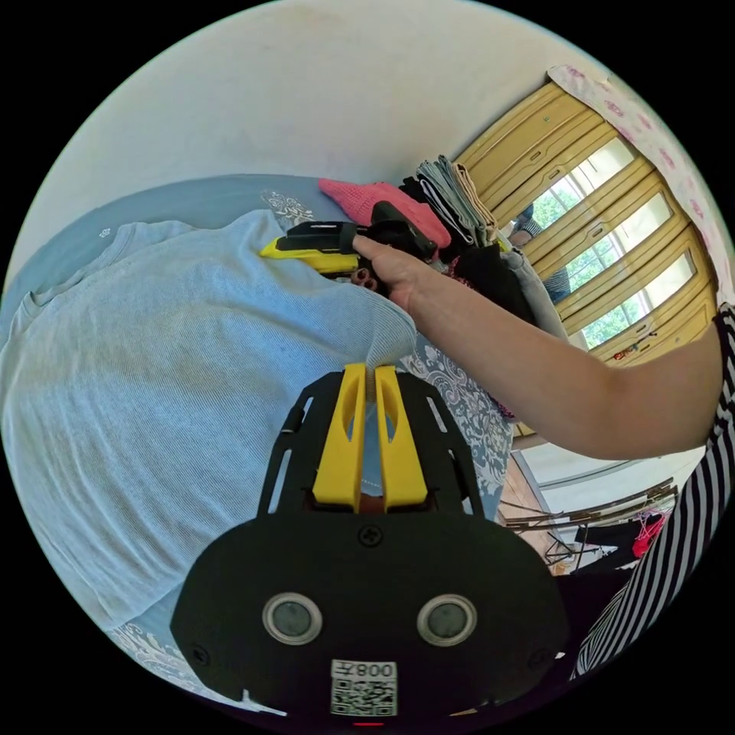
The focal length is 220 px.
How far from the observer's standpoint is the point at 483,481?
15.04 inches

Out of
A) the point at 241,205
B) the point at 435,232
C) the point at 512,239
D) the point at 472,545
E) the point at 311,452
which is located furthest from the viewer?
the point at 512,239

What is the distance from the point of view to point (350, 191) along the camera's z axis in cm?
48.2

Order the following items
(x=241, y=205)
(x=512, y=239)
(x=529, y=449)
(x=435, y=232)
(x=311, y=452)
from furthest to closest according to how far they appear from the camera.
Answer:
(x=529, y=449)
(x=512, y=239)
(x=435, y=232)
(x=241, y=205)
(x=311, y=452)

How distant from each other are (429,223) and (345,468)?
0.689 meters

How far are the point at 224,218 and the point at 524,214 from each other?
1446mm

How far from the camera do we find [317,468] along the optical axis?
0.229 ft

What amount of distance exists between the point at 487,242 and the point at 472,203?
0.564 feet

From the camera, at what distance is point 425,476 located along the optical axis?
6.7 centimetres

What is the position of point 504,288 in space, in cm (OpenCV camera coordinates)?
(28.8, -18.3, 38.5)

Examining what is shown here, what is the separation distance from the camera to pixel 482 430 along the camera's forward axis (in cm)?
45.1

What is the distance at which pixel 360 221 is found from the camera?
503 millimetres

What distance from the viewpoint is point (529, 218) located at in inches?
33.07

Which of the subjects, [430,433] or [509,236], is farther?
[509,236]

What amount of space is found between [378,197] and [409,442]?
2.194ft

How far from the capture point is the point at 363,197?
47.7 cm

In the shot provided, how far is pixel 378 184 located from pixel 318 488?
835 mm

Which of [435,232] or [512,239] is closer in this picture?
[435,232]

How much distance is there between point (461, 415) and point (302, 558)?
439 millimetres

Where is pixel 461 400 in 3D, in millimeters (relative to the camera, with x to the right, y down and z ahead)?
(202, 58, 447)

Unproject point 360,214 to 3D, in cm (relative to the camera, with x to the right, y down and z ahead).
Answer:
(-2.4, -43.2, 49.0)

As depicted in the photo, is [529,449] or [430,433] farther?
[529,449]

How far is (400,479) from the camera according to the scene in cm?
6.7
